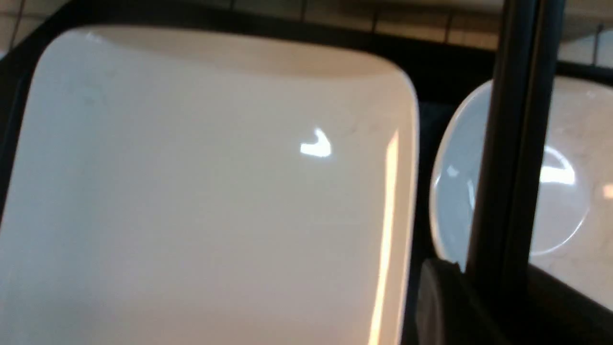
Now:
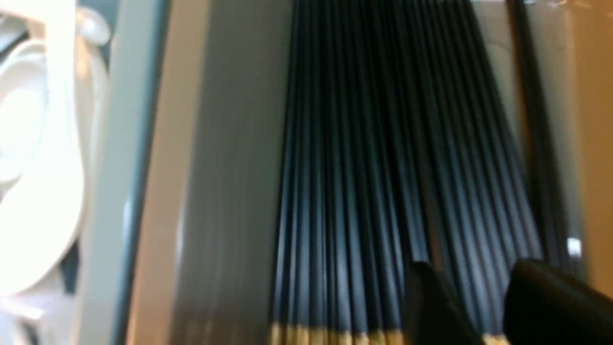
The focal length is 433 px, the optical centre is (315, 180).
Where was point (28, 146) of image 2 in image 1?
out of view
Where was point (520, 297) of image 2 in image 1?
on the gripper
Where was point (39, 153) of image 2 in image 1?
out of view
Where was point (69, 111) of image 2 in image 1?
out of view
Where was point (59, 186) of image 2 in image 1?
out of view
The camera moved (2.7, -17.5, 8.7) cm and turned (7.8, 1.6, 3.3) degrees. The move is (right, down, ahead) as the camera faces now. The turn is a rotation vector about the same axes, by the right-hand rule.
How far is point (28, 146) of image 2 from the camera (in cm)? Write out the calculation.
Same point in image 1: out of view, so can't triangulate
Depth ~ 18.4 cm
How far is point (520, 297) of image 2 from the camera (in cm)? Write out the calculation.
Same point in image 1: it moves with the camera, so can't triangulate
Depth ~ 10.1 cm
